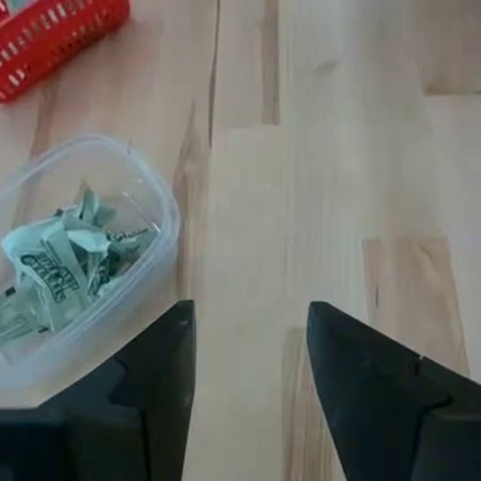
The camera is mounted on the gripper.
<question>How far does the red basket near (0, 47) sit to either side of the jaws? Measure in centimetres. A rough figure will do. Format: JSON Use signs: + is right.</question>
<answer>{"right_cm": -15}</answer>
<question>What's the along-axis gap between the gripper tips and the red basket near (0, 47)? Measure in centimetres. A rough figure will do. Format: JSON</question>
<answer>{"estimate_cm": 22}</answer>
